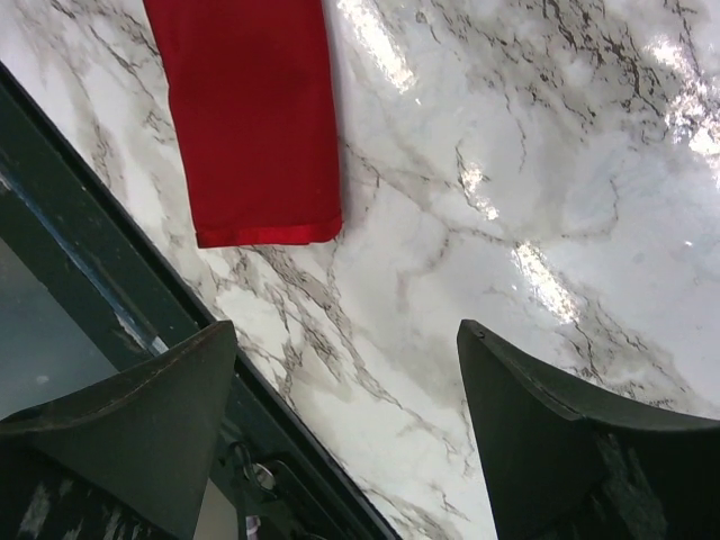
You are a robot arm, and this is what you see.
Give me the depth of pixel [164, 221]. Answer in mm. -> That's 274mm.
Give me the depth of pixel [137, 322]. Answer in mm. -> That's 335mm.
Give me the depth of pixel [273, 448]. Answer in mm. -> That's 341mm.
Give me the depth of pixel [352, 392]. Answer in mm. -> That's 276mm.
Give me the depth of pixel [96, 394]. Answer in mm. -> That's 87mm.
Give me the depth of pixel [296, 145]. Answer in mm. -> That's 197mm.
